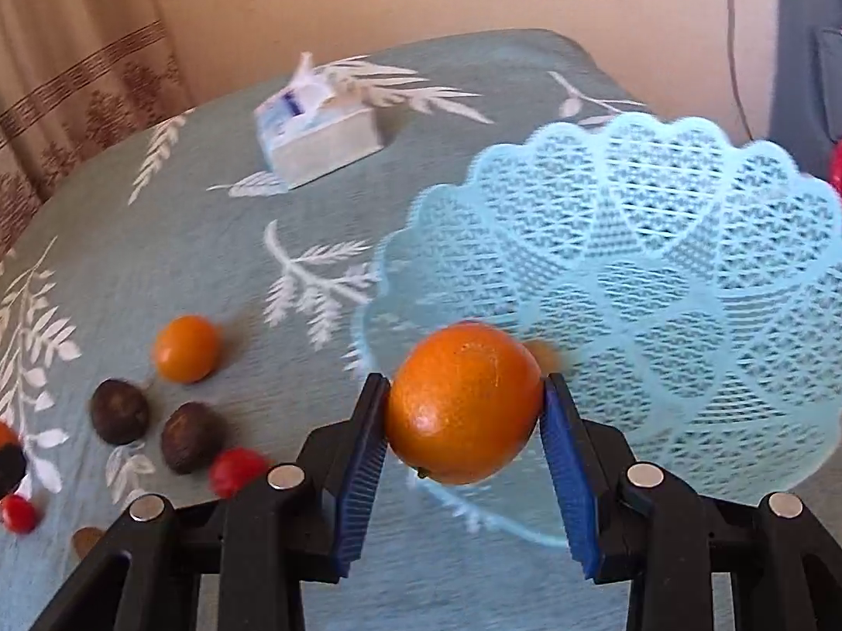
If the robot clears objects from left to right in the image, which does it pick first, the orange fruit at (468, 391) or the small brown fruit at (193, 437)? The small brown fruit.
Suppose we store range-from-camera for the orange fruit at (468, 391) and the small brown fruit at (193, 437). Which gets the minimum of the two ranges, the orange fruit at (468, 391) or the small brown fruit at (193, 437)? The orange fruit.
Which piece, left or right, would the orange fruit at (468, 391) land in if the picture were sliced top to bottom at a point between the orange fruit at (468, 391) and the small brown fruit at (193, 437)? Right.
